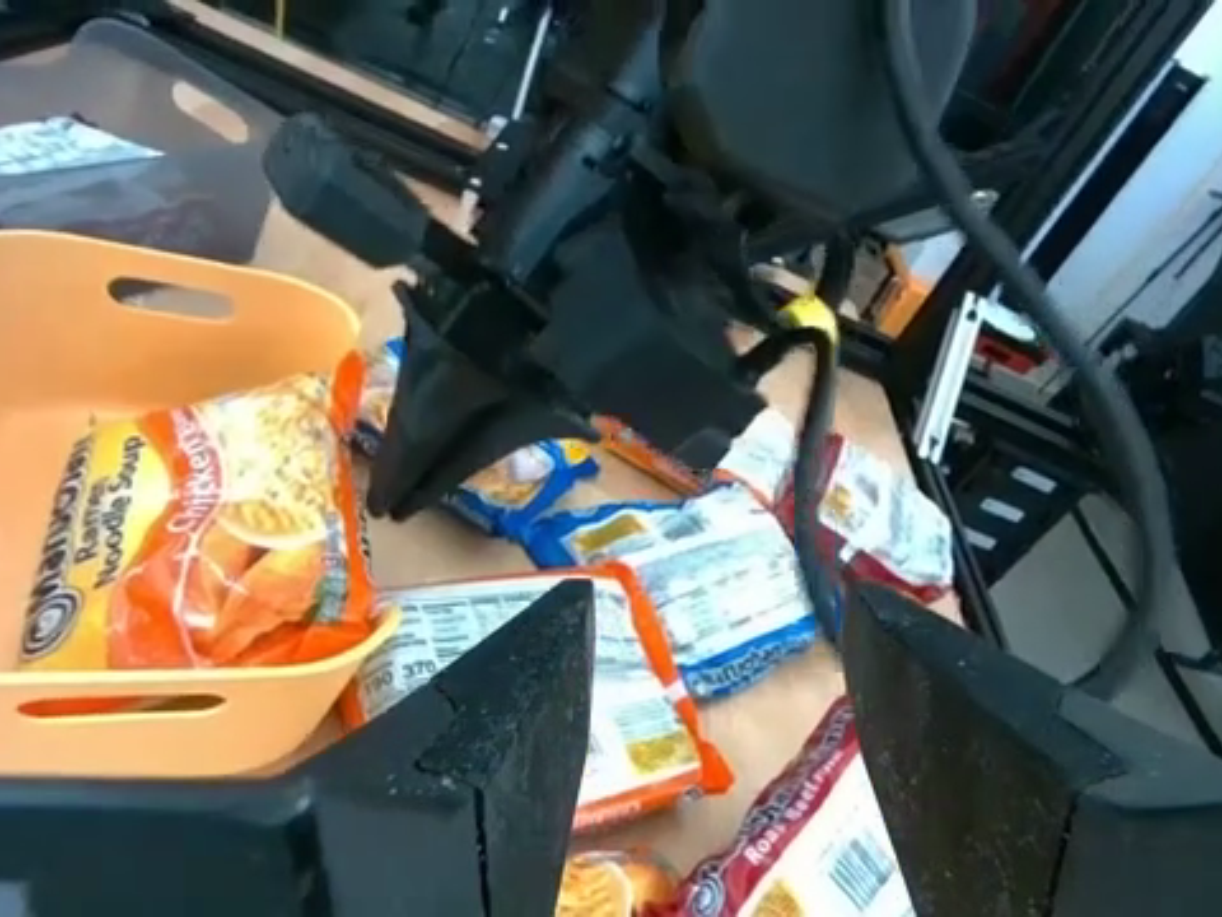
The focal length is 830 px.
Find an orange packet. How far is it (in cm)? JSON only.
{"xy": [204, 574], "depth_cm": 26.5}
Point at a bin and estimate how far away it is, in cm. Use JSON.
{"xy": [24, 355], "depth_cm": 33.0}
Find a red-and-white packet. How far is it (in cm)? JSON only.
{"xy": [810, 864], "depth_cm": 28.9}
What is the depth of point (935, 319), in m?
0.732
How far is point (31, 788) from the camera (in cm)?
3.6
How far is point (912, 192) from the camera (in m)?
0.197
